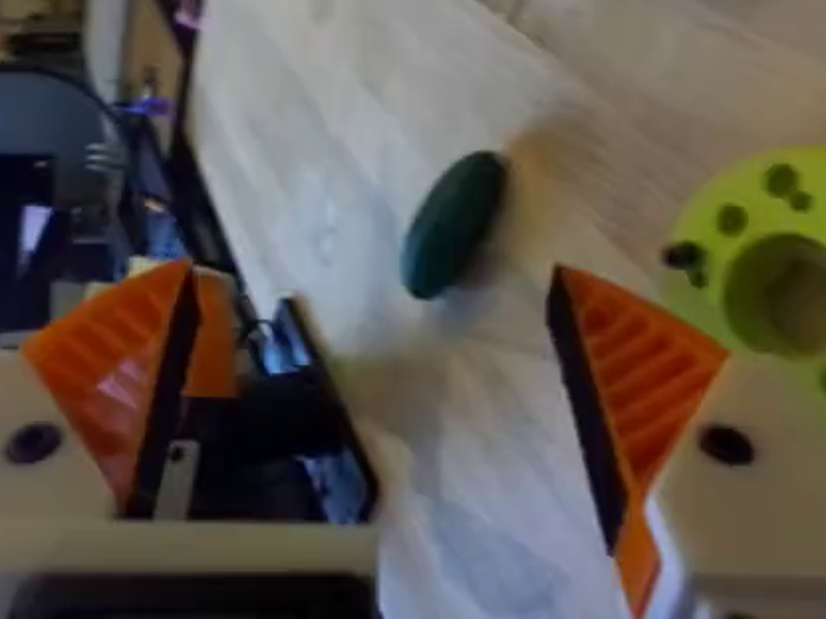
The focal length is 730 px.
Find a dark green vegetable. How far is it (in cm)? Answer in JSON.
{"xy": [455, 225], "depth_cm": 35.4}
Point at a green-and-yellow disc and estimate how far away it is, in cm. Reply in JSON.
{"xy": [799, 282], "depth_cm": 22.0}
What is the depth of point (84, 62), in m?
2.747
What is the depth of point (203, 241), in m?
0.881
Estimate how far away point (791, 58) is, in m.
0.225
